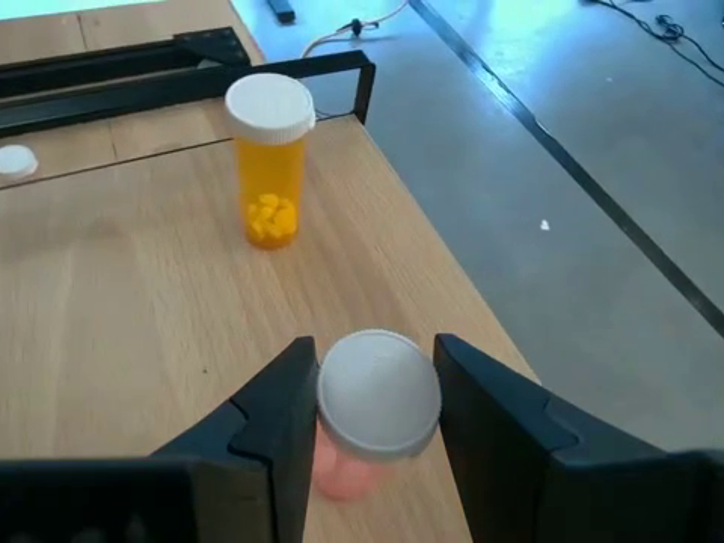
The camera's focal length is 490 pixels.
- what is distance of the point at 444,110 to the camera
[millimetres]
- 1848 millimetres
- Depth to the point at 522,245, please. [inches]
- 60.4 inches
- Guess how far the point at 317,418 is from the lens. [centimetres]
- 9.4 centimetres
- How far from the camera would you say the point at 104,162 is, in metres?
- 0.388 metres
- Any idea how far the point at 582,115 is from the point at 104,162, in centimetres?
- 198.1 centimetres
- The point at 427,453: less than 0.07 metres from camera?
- no
